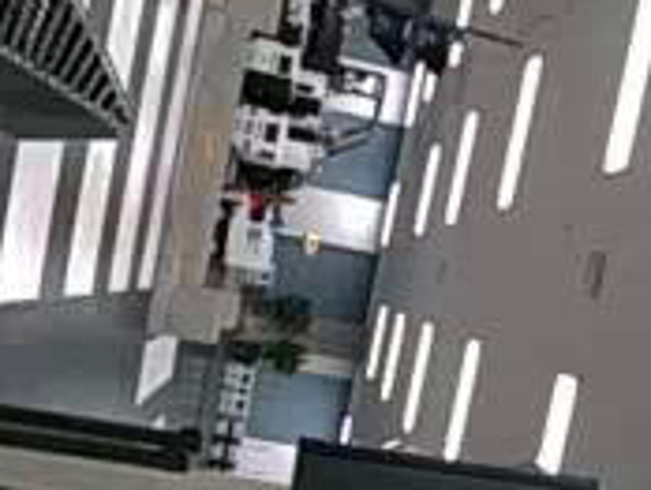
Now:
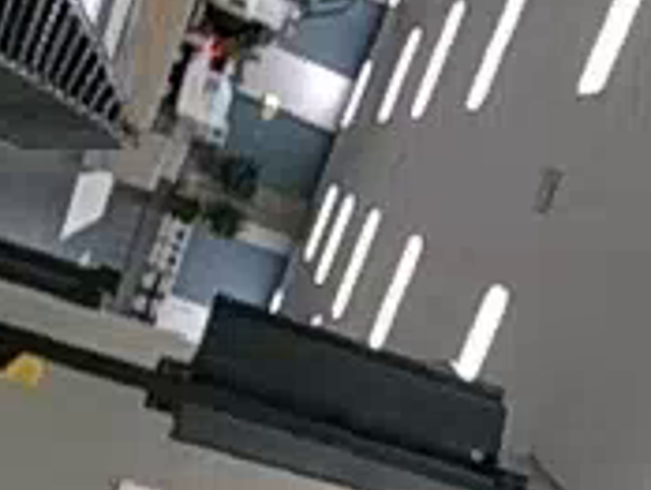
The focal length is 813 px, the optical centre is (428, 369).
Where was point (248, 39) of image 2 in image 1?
[281, 185]
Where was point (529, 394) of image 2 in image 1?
[619, 480]
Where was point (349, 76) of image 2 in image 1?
[381, 199]
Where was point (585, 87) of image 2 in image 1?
[611, 167]
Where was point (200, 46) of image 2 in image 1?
[238, 201]
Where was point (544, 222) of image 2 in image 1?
[597, 303]
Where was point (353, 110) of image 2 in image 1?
[389, 230]
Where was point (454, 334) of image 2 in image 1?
[531, 430]
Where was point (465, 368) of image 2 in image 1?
[548, 461]
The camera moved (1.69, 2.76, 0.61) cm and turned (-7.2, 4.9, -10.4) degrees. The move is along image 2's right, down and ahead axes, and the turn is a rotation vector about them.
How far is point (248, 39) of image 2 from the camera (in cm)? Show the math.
In image 1: (281, 185)
Lens distortion: small
With the camera's turn undone = (281, 185) rotated by (7.2, -4.9, 10.4) degrees = (248, 38)
Shift in y = 38 - 39 = -1 px, too small to triangulate
Estimated depth: about 868.5 cm
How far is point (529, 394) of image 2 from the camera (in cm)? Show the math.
In image 1: (619, 480)
Lens distortion: small
With the camera's turn undone = (619, 480) rotated by (7.2, -4.9, 10.4) degrees = (532, 402)
Shift in y = 402 - 394 = 8 px, too small to triangulate
Estimated depth: about 372.6 cm
